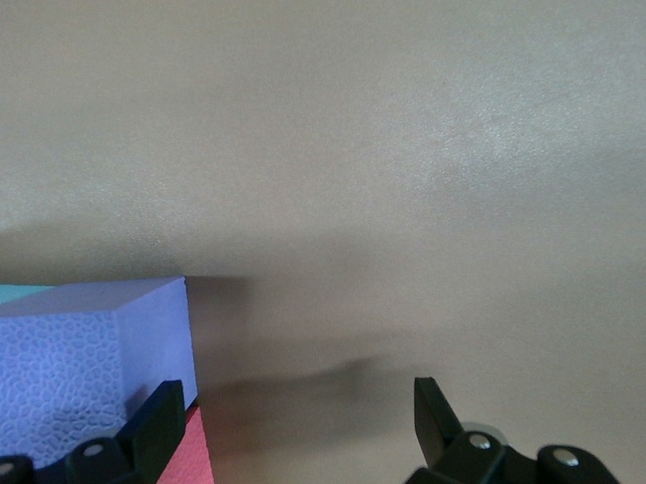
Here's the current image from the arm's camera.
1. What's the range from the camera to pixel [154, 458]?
~124 mm
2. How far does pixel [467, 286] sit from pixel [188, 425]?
~146 mm
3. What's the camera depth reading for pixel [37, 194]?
~185 mm
